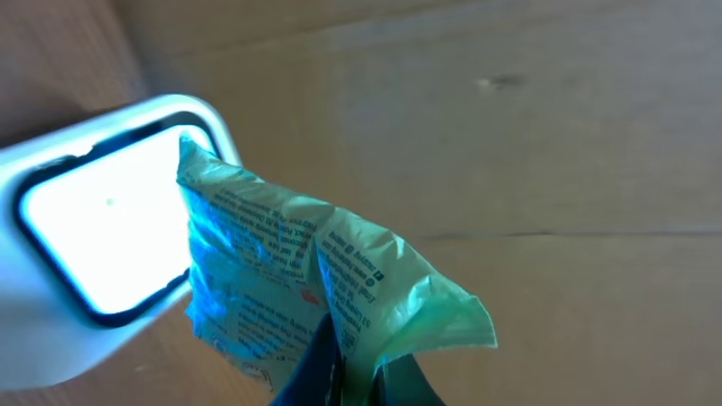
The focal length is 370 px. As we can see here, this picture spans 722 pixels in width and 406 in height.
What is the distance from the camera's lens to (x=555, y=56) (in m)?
0.196

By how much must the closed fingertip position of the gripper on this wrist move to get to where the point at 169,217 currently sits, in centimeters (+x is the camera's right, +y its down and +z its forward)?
(-8.4, -2.8, 6.9)

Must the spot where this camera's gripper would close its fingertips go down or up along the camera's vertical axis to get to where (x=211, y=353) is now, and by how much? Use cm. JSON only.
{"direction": "down", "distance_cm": 8.5}

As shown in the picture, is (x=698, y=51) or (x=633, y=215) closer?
(x=698, y=51)

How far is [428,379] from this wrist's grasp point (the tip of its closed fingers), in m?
0.266

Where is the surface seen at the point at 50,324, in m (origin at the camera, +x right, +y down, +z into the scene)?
(-0.120, 0.048, 0.141)

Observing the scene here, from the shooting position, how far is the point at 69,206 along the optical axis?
133mm

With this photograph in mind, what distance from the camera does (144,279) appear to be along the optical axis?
0.158 meters

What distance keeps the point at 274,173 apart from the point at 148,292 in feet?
0.434

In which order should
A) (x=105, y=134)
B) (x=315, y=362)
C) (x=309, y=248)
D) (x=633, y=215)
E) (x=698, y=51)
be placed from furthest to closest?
(x=633, y=215)
(x=698, y=51)
(x=105, y=134)
(x=309, y=248)
(x=315, y=362)

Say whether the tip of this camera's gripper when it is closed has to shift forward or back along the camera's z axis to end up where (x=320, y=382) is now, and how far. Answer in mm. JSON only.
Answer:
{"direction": "back", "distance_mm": 33}

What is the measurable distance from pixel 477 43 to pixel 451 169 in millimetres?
76

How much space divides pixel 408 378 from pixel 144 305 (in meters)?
0.141

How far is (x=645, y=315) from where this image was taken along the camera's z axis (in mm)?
245

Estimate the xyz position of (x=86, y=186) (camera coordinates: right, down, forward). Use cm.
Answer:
(-10.2, -0.5, 13.7)

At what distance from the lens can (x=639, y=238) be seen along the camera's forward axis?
22.5cm

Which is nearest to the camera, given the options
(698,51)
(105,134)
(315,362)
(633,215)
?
(315,362)

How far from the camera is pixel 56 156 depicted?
0.423 feet

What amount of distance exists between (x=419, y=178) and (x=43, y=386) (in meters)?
0.230

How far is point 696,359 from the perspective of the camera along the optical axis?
24.8 centimetres

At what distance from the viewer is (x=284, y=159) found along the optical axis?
10.48 inches

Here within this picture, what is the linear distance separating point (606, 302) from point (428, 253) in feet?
0.409

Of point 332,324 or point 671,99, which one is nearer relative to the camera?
point 332,324

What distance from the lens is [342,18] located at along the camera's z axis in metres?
0.216

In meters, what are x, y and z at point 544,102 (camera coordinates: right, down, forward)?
(0.106, -0.056, 0.207)

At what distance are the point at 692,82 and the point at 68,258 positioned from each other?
0.295m

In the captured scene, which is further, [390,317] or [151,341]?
[151,341]
